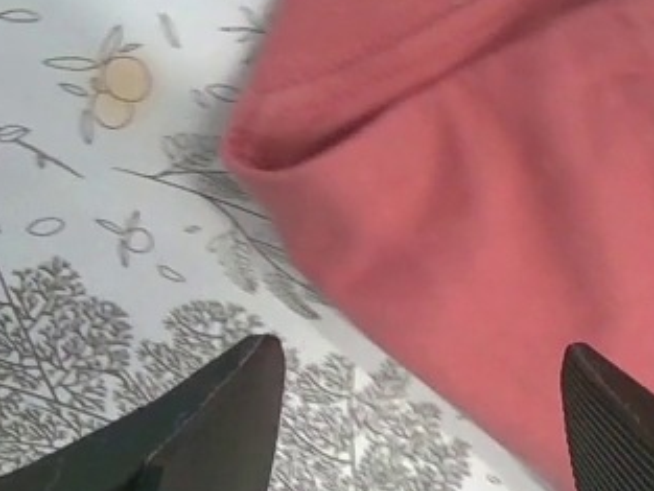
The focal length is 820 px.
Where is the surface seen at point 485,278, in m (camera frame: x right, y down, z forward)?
(0.040, 0.008, 0.203)

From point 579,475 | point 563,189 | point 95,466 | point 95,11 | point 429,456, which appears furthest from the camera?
point 429,456

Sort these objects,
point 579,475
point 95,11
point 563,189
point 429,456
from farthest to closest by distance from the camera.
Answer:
1. point 429,456
2. point 563,189
3. point 95,11
4. point 579,475

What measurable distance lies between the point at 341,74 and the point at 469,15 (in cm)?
3.5

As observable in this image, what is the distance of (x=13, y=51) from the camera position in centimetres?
17.9

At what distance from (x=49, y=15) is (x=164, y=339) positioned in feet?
0.252

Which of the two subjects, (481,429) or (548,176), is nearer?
(548,176)

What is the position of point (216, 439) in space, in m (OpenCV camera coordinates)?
(-0.014, 0.025, 0.108)

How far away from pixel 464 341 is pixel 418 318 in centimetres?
1.4

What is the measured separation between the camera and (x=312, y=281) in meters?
0.193

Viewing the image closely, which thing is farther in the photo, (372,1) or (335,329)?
(335,329)

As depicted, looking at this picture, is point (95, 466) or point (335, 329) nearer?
point (95, 466)

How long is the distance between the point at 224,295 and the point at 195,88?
5.0cm

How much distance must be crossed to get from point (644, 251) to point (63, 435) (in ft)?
0.508

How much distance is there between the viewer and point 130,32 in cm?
18.3

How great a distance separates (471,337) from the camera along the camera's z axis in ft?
0.668

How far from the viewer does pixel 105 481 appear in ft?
0.279

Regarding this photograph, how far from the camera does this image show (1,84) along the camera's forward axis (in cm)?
18.0

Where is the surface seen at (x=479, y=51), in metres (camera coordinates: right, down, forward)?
(0.037, -0.047, 0.198)

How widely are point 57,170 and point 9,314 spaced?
1.37 inches

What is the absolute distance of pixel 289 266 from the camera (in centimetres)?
20.5

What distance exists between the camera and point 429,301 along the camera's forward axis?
0.199 meters

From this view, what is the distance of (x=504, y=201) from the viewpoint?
7.81 inches
